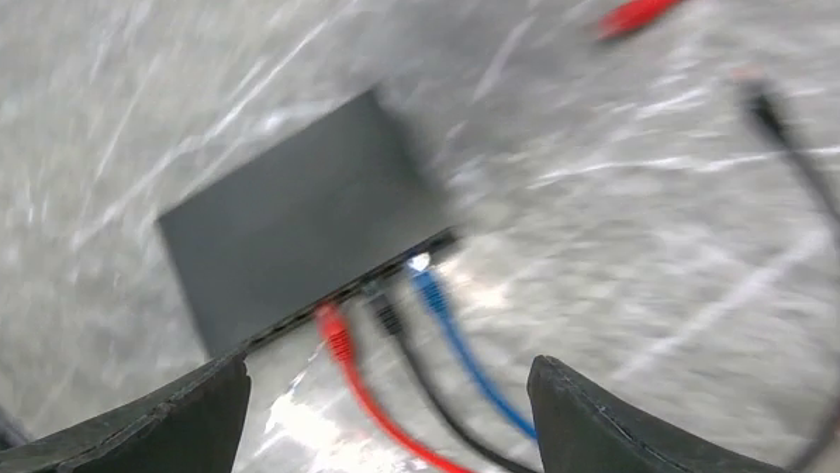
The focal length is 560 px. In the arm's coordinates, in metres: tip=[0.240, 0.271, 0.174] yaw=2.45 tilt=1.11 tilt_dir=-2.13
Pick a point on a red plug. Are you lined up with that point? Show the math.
Red plug: at (331, 324)
Spot straight below the gripper: (474, 398)
Error right in the image ≈ -0.076 m
Error up in the image ≈ 0.041 m
Image right, in the arm's axes = (cos(yaw), sin(yaw)) = (cos(2.45), sin(2.45)) = (-0.770, 0.638)
Image up, in the arm's axes = (-sin(yaw), cos(yaw)) = (-0.638, -0.770)
Move = error right * image right + error up * image up = -0.076 * (-0.770, 0.638) + 0.041 * (-0.638, -0.770) = (0.032, -0.080) m
Goal = tip + move = (0.240, 0.271) + (0.032, -0.080) = (0.272, 0.191) m
Distance to move = sqrt(0.032^2 + (-0.080)^2) = 0.086 m
Lined up (within 0.02 m)? 0.086 >= 0.02, so no
